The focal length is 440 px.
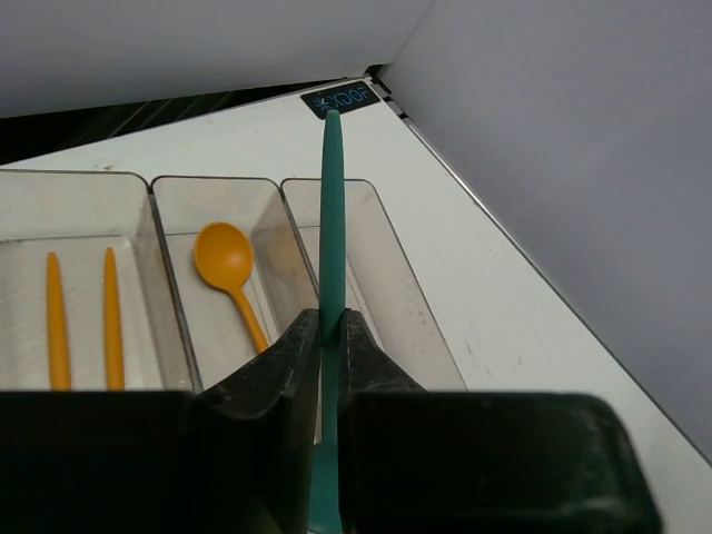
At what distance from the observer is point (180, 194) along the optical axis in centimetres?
25.6

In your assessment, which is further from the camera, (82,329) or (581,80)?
(581,80)

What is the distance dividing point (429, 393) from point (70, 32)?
0.33m

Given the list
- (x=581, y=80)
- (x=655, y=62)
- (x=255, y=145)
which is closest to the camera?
(x=255, y=145)

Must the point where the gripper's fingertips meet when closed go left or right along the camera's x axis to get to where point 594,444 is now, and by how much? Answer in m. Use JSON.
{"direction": "right", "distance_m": 0.024}

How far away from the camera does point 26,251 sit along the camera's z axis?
9.51 inches

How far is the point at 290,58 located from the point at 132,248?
10.18 inches

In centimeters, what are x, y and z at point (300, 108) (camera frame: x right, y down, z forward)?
(-4.6, -15.9, 42.7)

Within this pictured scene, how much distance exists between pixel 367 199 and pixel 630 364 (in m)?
0.43

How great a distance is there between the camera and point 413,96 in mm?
554

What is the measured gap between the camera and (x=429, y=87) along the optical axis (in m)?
0.54

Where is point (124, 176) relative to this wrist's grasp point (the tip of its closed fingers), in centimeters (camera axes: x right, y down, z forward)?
(-11.2, -6.7, 7.9)

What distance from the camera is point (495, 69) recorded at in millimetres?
483

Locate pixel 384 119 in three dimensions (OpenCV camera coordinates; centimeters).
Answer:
(4.1, -16.9, 48.7)

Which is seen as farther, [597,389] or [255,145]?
[597,389]

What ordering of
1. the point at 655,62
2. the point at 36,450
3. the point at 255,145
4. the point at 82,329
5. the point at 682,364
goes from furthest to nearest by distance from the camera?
the point at 682,364
the point at 655,62
the point at 255,145
the point at 82,329
the point at 36,450

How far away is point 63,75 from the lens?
0.29 metres

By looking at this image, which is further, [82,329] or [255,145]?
[255,145]

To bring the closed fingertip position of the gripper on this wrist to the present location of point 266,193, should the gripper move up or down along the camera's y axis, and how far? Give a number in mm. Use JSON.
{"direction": "up", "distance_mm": 67}

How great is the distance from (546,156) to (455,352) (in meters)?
0.27

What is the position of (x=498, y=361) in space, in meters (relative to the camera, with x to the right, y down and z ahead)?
(0.133, 0.079, 0.384)

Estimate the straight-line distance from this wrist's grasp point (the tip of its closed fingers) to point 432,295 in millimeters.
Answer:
249

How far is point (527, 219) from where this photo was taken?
53.7 centimetres

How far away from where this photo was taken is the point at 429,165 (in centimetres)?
48.5

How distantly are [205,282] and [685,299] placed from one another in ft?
1.64

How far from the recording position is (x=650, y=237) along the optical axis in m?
0.47

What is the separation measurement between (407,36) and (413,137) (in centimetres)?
12.8
